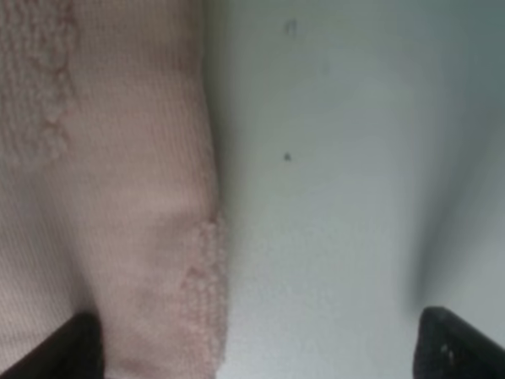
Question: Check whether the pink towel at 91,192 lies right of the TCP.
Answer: No

